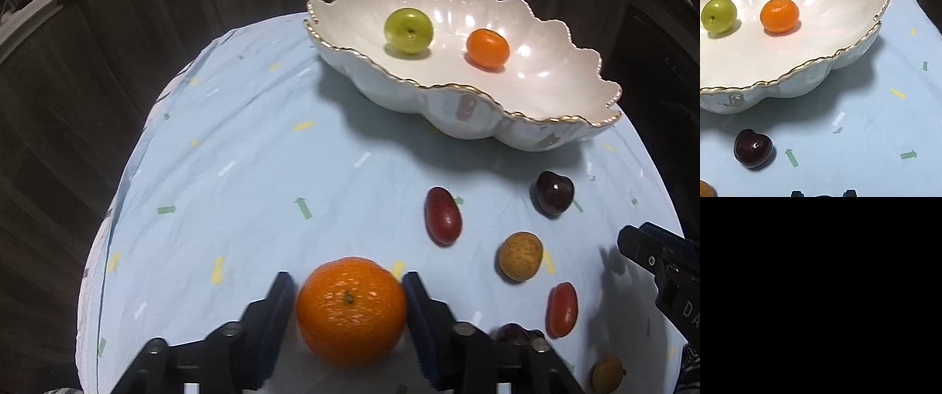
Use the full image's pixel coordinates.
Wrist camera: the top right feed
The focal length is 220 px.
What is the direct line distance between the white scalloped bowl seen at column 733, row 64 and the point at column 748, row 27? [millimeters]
73
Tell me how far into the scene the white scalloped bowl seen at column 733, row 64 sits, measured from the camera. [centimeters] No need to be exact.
23
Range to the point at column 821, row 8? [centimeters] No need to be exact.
28
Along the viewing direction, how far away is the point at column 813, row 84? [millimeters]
156
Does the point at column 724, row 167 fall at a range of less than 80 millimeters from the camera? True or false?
False.
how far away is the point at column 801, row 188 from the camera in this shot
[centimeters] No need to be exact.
15
